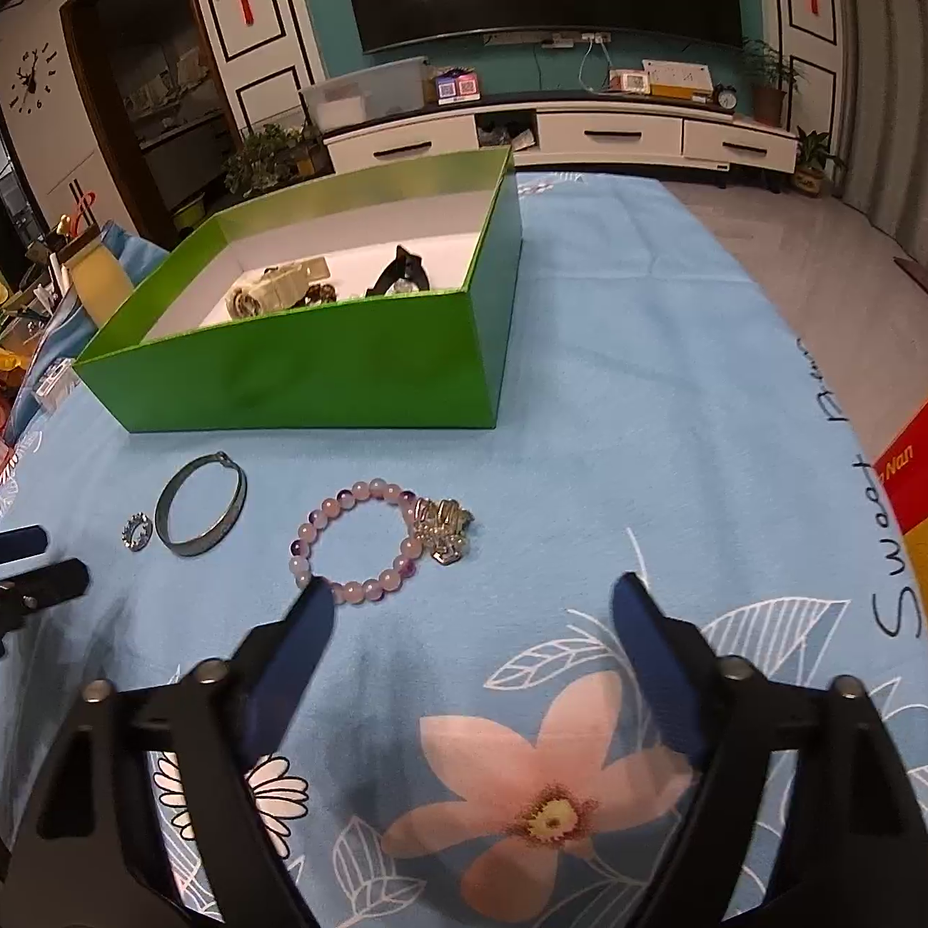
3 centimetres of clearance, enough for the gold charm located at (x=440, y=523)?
yes

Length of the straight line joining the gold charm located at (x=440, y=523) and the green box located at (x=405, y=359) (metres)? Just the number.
0.065

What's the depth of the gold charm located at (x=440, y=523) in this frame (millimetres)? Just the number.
152

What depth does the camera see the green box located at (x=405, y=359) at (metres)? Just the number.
0.167

